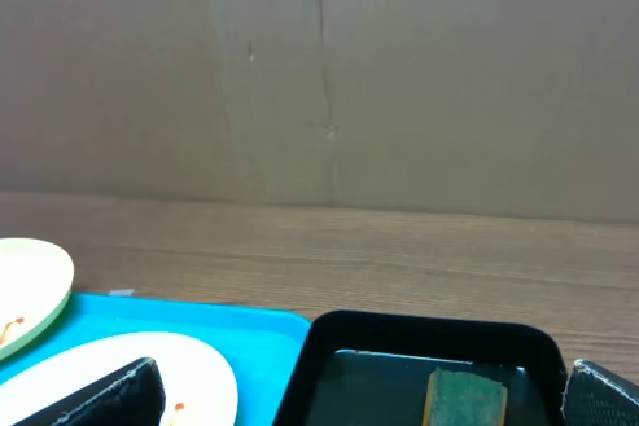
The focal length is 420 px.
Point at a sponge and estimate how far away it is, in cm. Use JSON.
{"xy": [464, 411], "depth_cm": 26.9}
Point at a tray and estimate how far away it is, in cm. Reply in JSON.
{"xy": [257, 337], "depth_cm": 38.0}
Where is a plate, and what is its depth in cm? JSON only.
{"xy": [12, 273], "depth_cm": 44.2}
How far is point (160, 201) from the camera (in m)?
0.696
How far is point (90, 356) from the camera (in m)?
0.338
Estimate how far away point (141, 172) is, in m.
0.690
